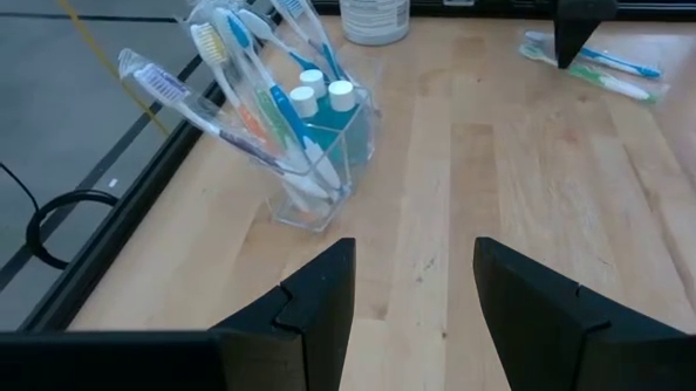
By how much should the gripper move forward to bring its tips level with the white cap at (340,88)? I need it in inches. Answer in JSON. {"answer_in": 10.2}
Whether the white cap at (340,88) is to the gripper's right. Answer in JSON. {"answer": false}
